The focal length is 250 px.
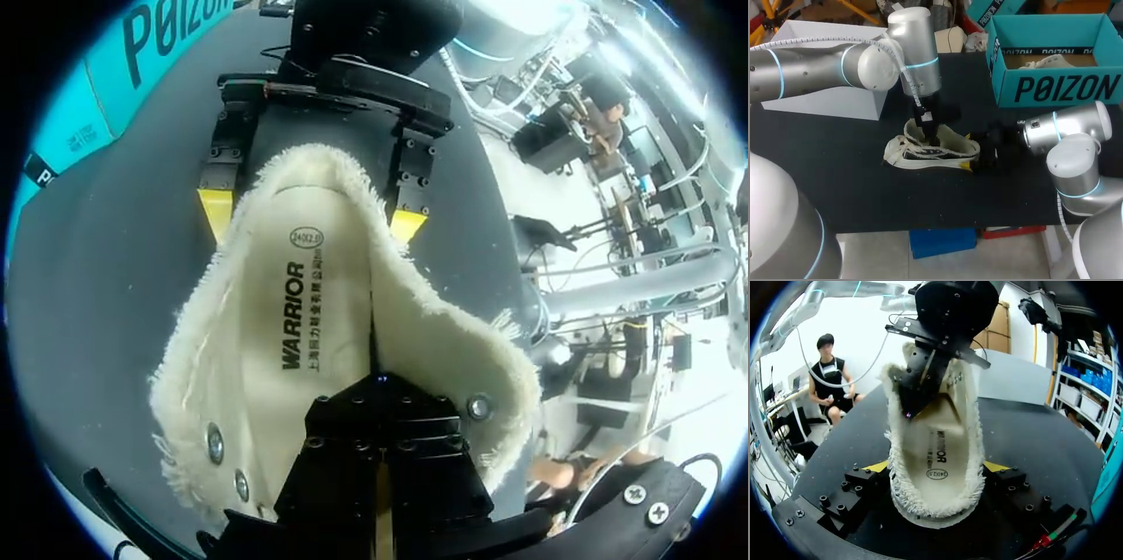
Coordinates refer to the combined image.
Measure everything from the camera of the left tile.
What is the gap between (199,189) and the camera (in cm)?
8.6

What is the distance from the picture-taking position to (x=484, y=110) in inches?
50.01

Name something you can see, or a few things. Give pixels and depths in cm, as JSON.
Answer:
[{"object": "printed insole", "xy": [299, 338], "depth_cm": 11.2}]

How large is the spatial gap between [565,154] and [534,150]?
33.4cm

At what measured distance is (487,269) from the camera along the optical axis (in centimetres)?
19.6

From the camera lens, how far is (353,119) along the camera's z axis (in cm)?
17.6

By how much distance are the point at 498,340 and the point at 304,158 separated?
0.115 metres

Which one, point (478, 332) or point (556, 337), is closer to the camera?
point (478, 332)

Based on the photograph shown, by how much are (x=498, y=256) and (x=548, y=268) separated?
1.020 metres

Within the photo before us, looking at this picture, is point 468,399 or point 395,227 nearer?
point 468,399

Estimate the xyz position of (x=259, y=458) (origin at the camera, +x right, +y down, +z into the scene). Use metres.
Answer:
(-0.061, 0.086, 0.090)

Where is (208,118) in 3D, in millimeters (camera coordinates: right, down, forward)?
(-141, -138, 127)

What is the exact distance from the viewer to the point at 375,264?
113mm

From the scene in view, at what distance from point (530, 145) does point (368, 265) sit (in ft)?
6.956

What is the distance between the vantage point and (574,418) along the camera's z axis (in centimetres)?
140.7

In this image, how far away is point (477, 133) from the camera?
24.2 cm

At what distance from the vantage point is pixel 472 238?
196 millimetres
